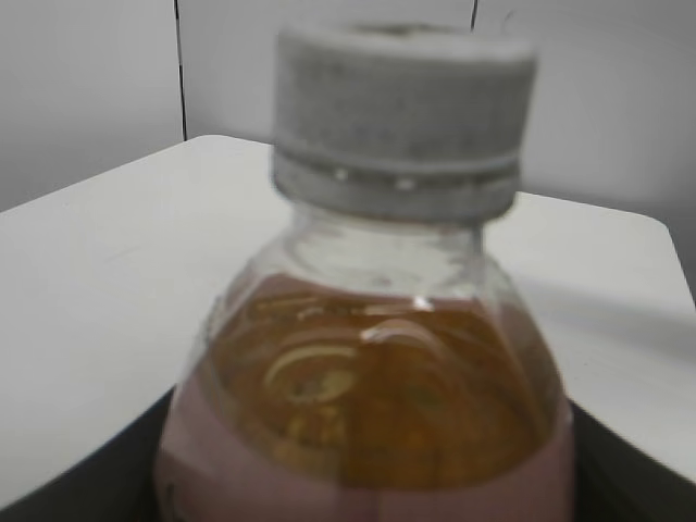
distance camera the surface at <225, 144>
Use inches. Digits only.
25

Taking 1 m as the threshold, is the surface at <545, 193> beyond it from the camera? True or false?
false

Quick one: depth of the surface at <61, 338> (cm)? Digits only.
31

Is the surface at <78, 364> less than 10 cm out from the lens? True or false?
false

